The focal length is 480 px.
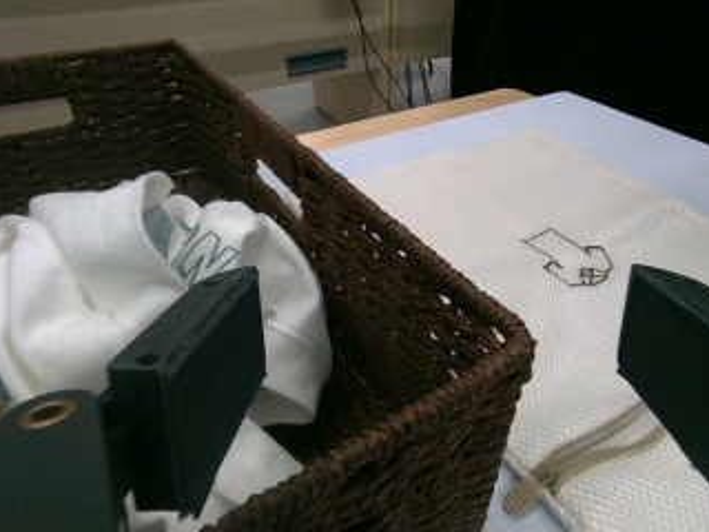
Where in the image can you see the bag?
(499, 209)

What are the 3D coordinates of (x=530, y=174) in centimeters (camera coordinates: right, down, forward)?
(17.1, -8.9, 45.3)

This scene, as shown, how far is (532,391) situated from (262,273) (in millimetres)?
160

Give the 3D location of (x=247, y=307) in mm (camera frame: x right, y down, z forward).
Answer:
(-20, 8, 92)

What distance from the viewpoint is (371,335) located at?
22.2cm

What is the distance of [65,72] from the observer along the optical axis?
1.159ft

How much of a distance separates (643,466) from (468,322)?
0.472ft

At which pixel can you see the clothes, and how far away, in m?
(122, 267), 0.199 m

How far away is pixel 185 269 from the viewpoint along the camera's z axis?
208mm

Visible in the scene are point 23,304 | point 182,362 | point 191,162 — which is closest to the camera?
point 182,362

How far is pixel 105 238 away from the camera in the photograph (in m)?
0.200

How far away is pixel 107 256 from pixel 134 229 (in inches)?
0.60

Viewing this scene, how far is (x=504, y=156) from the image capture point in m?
0.485

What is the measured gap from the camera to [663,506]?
0.206 meters

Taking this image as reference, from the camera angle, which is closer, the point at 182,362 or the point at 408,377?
the point at 182,362

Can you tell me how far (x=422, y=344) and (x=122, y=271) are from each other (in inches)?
4.82

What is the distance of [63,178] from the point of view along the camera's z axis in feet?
1.227

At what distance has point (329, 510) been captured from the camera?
119 millimetres

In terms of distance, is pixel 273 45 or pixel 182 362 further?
pixel 273 45
